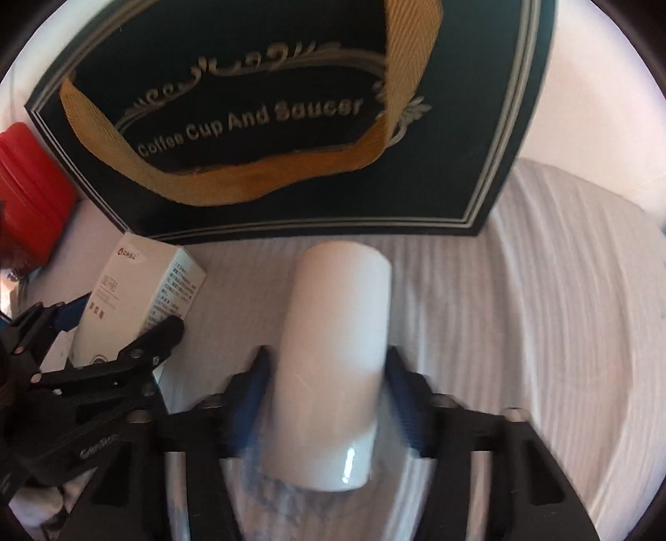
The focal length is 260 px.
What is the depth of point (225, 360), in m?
0.128
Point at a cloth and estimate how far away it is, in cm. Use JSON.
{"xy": [542, 314], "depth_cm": 11.5}
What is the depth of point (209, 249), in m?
0.162
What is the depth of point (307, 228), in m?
0.147
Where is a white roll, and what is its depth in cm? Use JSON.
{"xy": [322, 425], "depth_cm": 7.9}
